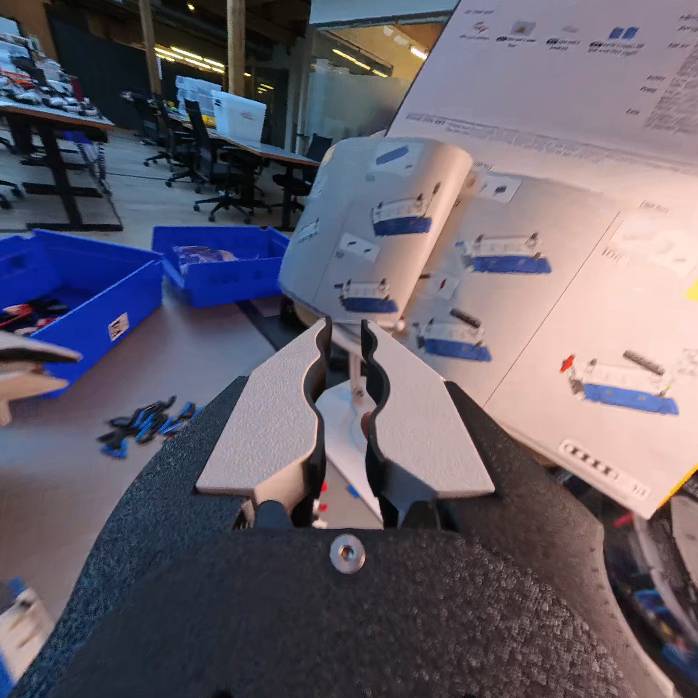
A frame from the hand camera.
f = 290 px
Camera-to-point [333, 479] range?
Around 35.9cm.

Which is farther from the spot the photo was taken from, point [261, 127] or point [125, 392]?
Point [261, 127], by depth.

the depth at point [21, 467]?
I'd estimate 30.0cm.

